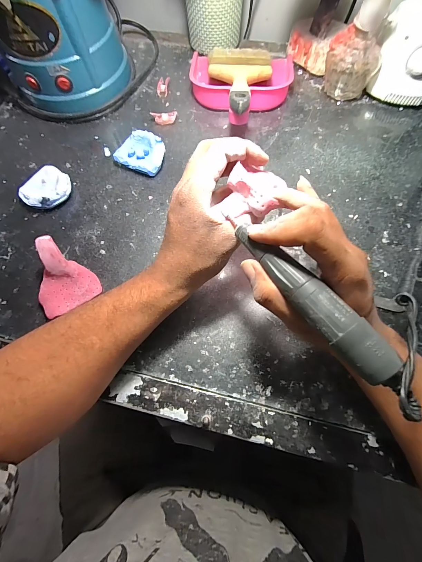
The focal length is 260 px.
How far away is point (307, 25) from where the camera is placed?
417 mm

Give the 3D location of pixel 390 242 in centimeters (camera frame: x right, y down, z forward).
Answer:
(21.7, -4.6, 31.7)

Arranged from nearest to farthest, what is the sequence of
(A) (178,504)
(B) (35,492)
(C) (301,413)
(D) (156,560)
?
(D) (156,560) < (C) (301,413) < (A) (178,504) < (B) (35,492)

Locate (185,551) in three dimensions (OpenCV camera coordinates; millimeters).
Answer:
(-21, 221, 214)

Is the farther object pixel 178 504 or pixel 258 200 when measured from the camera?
pixel 178 504

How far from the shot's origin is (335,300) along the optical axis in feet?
0.571

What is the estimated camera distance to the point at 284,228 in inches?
7.05

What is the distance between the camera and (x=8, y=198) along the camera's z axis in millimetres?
359

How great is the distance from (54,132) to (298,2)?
0.451 meters

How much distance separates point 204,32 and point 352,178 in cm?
34.3

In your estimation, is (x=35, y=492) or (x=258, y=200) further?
(x=35, y=492)

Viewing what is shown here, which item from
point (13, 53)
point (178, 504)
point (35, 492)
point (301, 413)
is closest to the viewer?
point (301, 413)

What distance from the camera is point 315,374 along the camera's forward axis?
0.266m

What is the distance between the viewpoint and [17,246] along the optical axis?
329 mm

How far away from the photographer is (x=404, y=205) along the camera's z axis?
338mm

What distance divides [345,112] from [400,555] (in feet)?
3.730

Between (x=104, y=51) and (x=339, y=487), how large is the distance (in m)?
0.760

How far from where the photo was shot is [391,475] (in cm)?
23.3

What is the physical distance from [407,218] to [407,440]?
0.258 metres

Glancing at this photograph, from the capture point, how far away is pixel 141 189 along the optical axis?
359mm

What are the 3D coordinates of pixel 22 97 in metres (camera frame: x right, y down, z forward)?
(-0.291, -0.285, 0.407)

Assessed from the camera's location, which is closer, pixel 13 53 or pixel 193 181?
pixel 193 181

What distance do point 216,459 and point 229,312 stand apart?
1.339 ft
